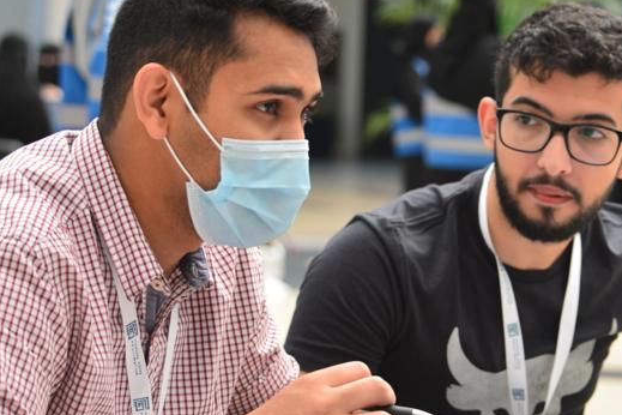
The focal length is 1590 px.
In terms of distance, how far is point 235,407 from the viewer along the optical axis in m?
2.01

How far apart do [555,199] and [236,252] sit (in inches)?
30.6

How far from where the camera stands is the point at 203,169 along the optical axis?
1747 millimetres

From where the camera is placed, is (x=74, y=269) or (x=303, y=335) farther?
(x=303, y=335)

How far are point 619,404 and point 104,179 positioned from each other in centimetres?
458

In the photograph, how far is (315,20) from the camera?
175 centimetres

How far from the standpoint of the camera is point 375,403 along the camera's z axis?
1657 mm

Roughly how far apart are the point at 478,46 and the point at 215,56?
5.53 m

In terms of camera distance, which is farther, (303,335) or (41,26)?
(41,26)

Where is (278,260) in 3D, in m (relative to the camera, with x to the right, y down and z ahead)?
(-0.12, 0.19, 5.68)

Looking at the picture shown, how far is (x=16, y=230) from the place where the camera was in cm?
160

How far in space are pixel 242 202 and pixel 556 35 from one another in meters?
1.00

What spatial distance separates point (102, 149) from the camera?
1.75 metres

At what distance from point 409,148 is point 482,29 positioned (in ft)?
6.69

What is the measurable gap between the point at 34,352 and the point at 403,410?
1.83 ft

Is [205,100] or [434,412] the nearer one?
[205,100]

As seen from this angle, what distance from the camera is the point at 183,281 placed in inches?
70.9

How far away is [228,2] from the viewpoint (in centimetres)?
173

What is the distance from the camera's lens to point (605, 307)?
2.72 m

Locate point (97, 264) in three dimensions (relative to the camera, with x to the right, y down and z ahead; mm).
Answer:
(-224, 60, 1669)

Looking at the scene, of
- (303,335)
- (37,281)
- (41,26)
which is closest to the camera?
(37,281)

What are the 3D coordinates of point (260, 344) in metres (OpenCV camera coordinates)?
(-0.06, 0.17, 1.99)

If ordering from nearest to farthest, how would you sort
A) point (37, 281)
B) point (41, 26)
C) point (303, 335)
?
point (37, 281) → point (303, 335) → point (41, 26)
